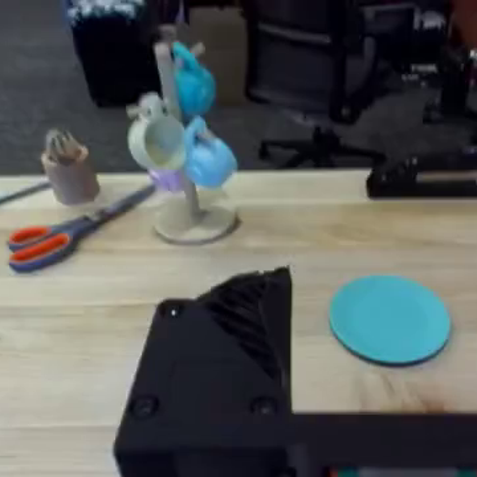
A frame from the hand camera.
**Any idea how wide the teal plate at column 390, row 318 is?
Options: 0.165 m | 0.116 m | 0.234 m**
0.116 m

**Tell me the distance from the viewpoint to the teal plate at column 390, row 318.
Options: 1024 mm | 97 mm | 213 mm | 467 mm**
467 mm

